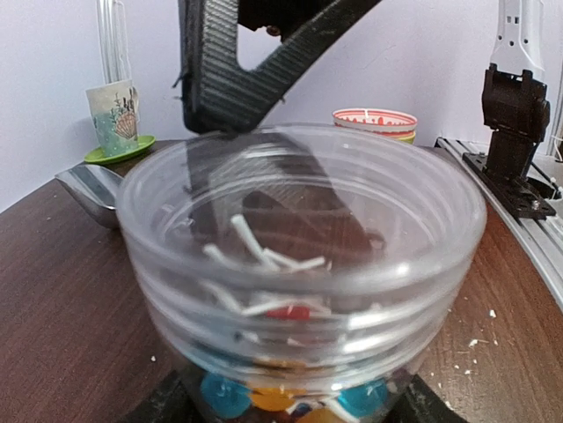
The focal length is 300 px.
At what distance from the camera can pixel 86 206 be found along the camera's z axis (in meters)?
0.241

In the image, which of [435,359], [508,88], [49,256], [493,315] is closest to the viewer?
[435,359]

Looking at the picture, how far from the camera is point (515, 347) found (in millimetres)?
135

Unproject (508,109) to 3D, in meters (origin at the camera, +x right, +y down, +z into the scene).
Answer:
(0.259, -0.130, 0.267)

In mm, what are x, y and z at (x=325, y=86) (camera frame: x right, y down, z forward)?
(71, -255, 524)

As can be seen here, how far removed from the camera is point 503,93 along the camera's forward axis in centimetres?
26.4

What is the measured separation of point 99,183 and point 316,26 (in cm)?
30.1

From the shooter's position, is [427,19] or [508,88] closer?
[508,88]

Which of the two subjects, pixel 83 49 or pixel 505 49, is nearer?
pixel 505 49

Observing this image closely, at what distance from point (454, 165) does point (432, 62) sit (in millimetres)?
222

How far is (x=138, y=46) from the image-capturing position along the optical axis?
53.8cm

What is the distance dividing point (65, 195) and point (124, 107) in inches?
7.55

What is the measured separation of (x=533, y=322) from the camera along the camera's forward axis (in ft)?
0.483

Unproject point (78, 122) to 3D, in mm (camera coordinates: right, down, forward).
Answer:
(-450, -208, 501)

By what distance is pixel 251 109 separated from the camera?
64 mm

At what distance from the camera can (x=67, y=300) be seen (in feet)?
0.597

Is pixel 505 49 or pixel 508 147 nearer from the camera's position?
pixel 505 49

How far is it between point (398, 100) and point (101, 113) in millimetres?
551

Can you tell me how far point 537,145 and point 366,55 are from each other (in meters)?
0.341

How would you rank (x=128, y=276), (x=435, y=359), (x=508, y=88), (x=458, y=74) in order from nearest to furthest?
(x=435, y=359) → (x=128, y=276) → (x=508, y=88) → (x=458, y=74)

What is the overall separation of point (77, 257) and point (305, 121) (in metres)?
0.467

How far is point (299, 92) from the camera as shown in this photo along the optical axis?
53.7 centimetres

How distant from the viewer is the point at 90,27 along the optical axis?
46.5 centimetres
